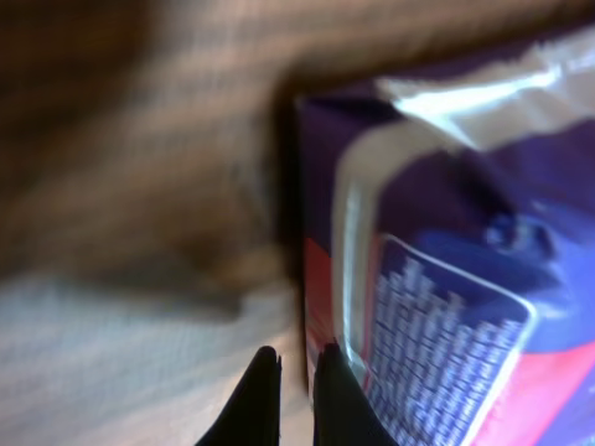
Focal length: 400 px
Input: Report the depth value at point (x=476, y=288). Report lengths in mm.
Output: 71
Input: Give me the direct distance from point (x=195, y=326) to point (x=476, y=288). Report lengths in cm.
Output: 6.2
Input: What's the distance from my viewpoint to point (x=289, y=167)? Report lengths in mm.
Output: 83
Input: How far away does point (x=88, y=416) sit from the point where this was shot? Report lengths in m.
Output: 0.094
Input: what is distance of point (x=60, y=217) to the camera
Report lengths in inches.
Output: 2.6
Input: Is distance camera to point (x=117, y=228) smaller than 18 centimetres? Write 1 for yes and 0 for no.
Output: 1
